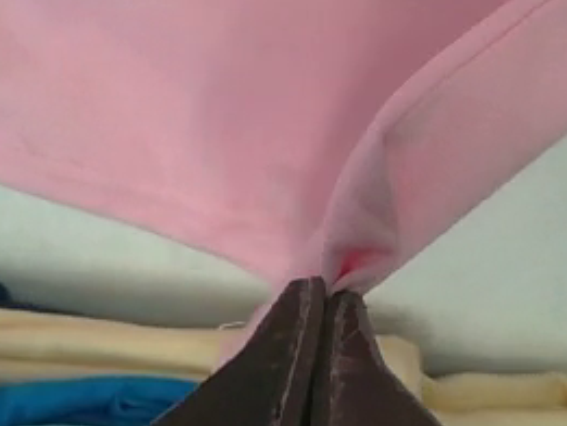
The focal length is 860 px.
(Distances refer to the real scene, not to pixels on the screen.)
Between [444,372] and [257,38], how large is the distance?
5.03 inches

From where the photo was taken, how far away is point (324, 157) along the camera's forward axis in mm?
228

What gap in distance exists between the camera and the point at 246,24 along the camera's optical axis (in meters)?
0.216

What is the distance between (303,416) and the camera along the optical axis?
3.52 inches

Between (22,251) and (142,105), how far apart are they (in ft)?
0.215

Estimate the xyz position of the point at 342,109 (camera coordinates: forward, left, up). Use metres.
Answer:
(0.219, -0.015, 0.026)

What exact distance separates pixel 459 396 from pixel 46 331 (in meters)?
0.125

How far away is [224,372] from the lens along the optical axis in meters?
0.103

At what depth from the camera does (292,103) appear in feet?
0.735

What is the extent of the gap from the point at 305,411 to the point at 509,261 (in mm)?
172

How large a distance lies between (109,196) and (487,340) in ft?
0.407

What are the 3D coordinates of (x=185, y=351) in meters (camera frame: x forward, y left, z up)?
(0.253, 0.028, -0.040)

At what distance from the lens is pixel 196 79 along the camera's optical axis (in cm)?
22.8

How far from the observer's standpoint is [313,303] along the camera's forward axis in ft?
0.435

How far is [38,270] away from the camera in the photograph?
269 mm

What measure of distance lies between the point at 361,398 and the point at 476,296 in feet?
0.568

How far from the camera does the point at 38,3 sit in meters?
0.220

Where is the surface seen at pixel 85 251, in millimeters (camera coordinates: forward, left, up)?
(263, 59, -11)
